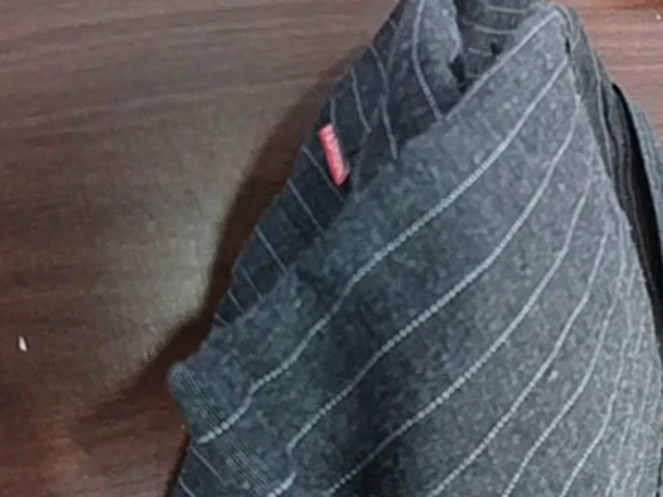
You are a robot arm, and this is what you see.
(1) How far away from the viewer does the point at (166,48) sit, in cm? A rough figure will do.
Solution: Its depth is about 24 cm.
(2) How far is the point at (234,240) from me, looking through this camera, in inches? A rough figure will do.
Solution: I'd say 9 in.
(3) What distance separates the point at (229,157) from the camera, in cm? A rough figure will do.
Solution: Its depth is about 24 cm.
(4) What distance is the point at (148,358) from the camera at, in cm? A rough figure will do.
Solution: Roughly 21 cm.
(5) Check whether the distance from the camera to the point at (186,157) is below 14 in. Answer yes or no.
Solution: yes
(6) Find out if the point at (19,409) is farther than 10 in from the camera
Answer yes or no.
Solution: no
